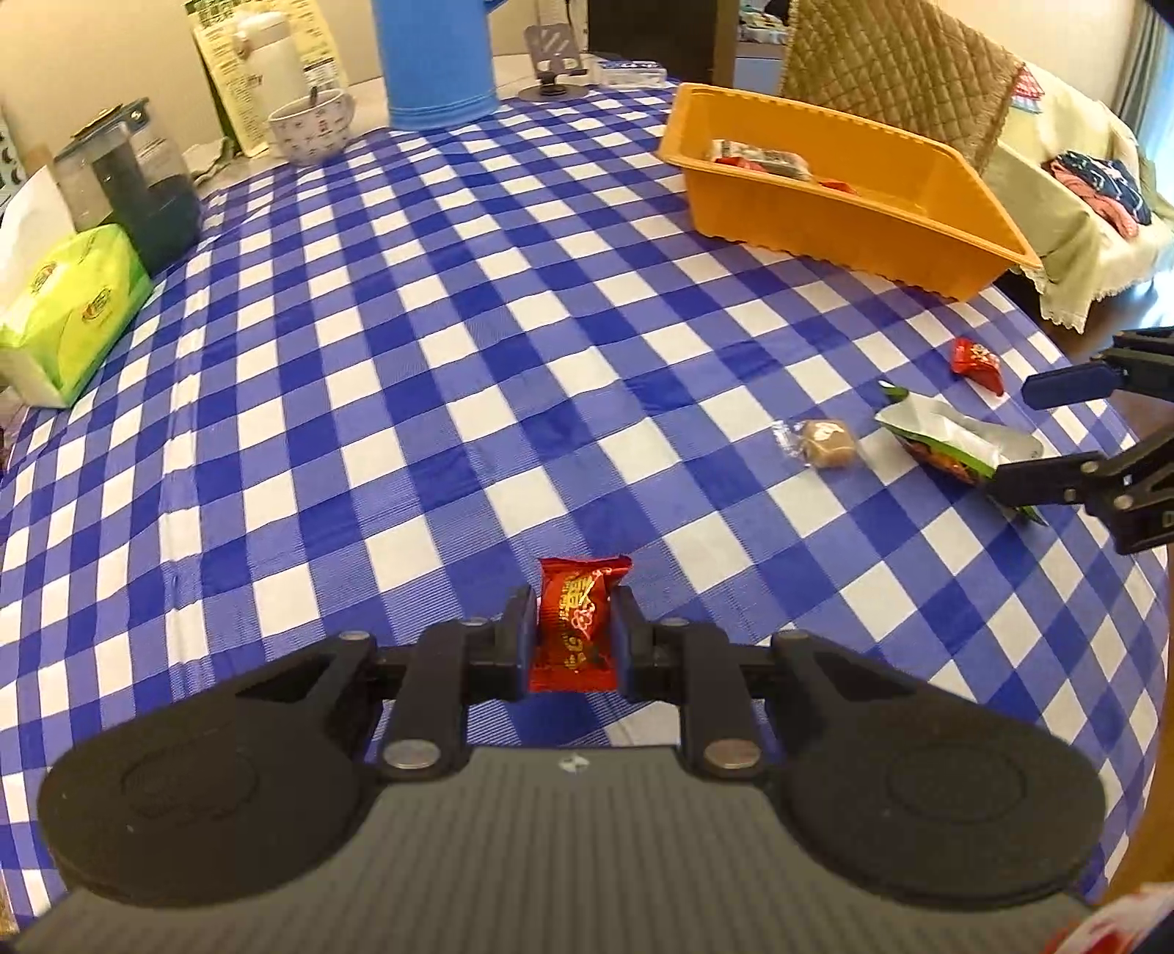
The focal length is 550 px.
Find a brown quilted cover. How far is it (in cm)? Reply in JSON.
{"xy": [902, 64], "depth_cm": 57.8}
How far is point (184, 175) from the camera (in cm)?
36.8
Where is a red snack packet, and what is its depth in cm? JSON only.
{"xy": [572, 654], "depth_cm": 14.2}
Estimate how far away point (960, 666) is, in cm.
17.6
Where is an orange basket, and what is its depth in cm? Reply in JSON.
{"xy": [927, 223], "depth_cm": 25.9}
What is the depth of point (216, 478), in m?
0.241
